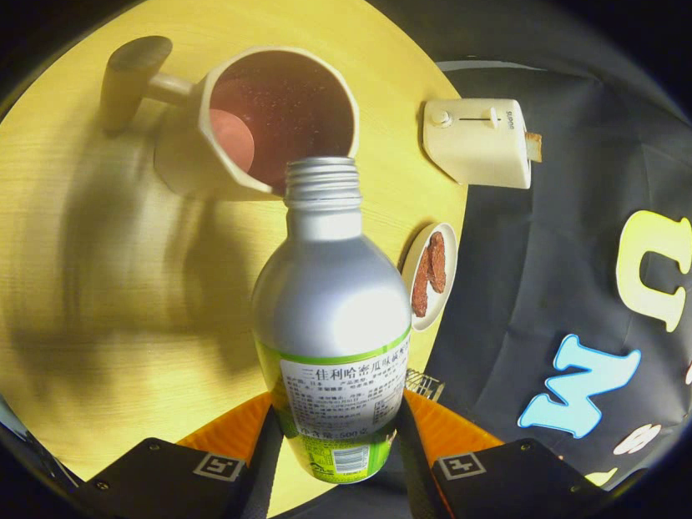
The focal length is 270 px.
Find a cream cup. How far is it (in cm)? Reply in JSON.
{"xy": [267, 120], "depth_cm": 15.8}
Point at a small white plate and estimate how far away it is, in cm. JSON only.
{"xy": [430, 274], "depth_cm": 45.1}
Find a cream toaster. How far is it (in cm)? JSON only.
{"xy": [480, 141], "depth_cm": 30.4}
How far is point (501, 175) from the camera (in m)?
0.378
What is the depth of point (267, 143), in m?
0.173
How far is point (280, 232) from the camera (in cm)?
25.0
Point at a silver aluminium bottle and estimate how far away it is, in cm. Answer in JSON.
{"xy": [332, 308], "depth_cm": 8.1}
